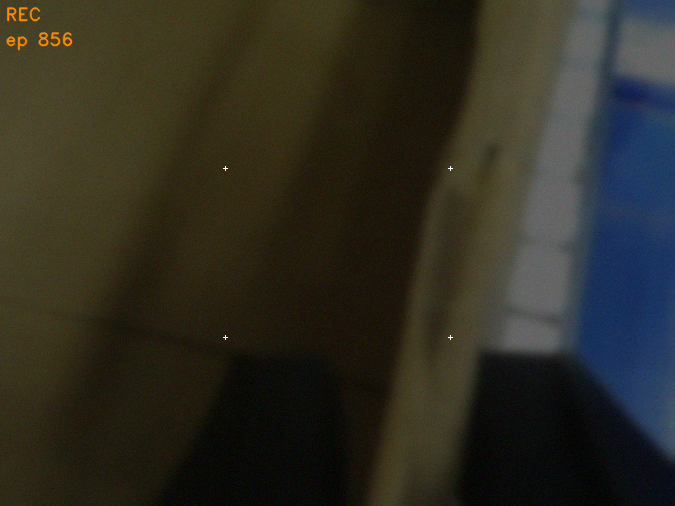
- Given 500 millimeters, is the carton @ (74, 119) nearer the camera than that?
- Yep.
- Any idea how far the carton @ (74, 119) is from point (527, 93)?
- 254 millimeters.
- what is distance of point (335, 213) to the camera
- 317 millimeters.
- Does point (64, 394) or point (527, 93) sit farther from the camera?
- Point (64, 394).
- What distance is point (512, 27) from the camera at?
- 123 millimeters.
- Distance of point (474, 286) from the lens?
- 110 millimeters.
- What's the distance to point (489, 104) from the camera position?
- 119 millimeters.
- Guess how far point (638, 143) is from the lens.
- 886 millimeters.
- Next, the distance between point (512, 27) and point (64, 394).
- 221 millimeters.
